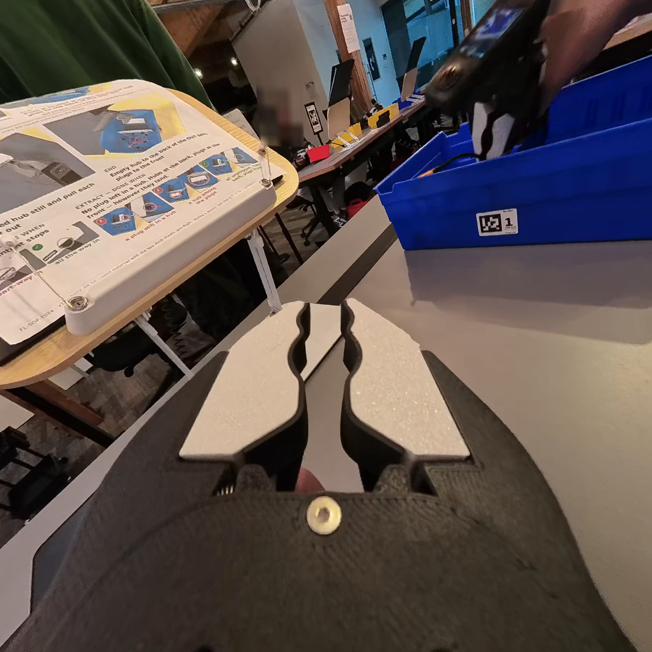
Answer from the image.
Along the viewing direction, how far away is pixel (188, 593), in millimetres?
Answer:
41 mm
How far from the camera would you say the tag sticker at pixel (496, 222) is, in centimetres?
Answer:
30.9 cm
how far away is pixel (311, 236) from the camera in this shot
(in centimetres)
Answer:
337.3 cm
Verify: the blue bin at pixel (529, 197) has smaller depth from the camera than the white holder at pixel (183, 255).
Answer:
no
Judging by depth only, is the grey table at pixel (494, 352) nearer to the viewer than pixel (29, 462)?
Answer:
yes
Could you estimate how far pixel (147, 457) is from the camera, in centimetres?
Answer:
6.2 cm
